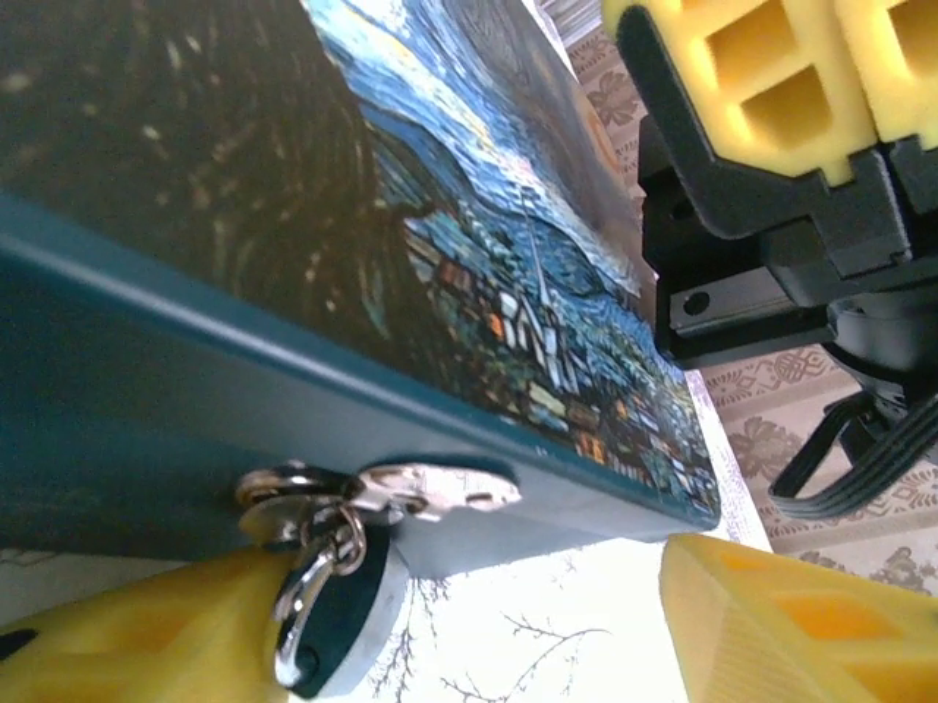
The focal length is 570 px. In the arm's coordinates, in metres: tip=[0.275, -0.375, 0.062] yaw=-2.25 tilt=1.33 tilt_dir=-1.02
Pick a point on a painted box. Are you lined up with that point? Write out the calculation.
Painted box: pixel (440, 249)
Where the gripper would land, going straight down: (485, 561)
Offset right in the image: about -0.046 m
Offset up in the image: about 0.014 m
Image right, in the arm's axes = (cos(yaw), sin(yaw)) = (cos(-2.25), sin(-2.25)) = (-0.628, -0.778)
Image up, in the arm's axes = (-sin(yaw), cos(yaw)) = (0.778, -0.628)
Move = offset right * image right + offset up * image up = -0.046 * (-0.628, -0.778) + 0.014 * (0.778, -0.628) = (0.040, 0.027) m
Goal = tip + move = (0.275, -0.375) + (0.040, 0.027) = (0.315, -0.348) m
Distance to move = sqrt(0.040^2 + 0.027^2) = 0.048 m
Lined up (within 0.02 m)? 0.048 >= 0.02, so no
